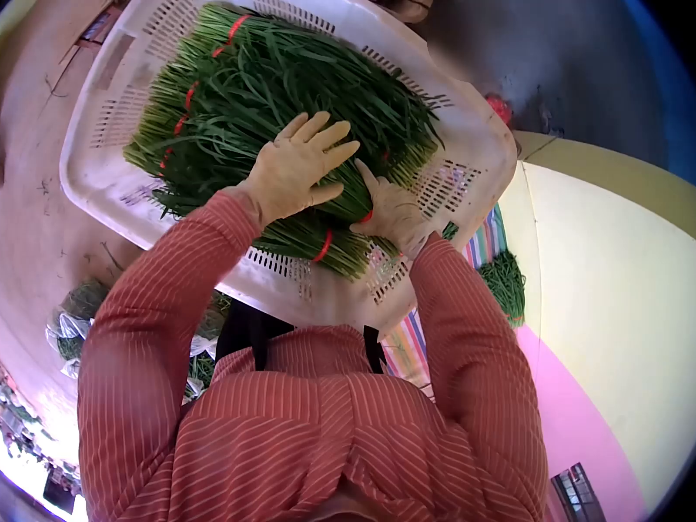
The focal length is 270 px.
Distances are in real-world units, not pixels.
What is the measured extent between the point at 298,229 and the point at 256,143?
19.5 centimetres

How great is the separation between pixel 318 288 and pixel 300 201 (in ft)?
0.872

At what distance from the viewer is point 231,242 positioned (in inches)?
10.06

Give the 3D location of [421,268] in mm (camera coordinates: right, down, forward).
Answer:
(109, 10, 382)

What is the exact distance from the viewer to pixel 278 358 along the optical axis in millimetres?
368

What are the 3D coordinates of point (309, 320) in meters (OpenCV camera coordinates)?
(-0.064, 0.100, 0.436)

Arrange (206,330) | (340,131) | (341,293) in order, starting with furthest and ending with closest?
(206,330)
(341,293)
(340,131)

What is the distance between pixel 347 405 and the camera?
20.2 cm

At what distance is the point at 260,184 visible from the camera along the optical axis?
0.273m

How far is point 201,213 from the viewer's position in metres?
0.246

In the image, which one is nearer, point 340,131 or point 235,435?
point 235,435

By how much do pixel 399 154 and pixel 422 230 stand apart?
22.9 centimetres

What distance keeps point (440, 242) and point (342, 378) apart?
0.234 metres

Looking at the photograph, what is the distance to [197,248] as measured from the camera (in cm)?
23.0

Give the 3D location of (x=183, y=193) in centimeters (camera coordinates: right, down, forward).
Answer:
(-28.7, -12.2, 39.6)

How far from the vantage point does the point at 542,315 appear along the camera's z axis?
1.181 meters

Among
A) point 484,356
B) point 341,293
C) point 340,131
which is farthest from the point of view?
point 341,293

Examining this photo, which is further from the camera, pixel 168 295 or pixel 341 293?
pixel 341 293

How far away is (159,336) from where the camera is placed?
0.199 meters

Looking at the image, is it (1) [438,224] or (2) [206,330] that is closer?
(1) [438,224]

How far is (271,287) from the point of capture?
439 millimetres

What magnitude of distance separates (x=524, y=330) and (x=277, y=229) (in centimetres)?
172.1

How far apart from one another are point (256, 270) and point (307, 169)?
229mm
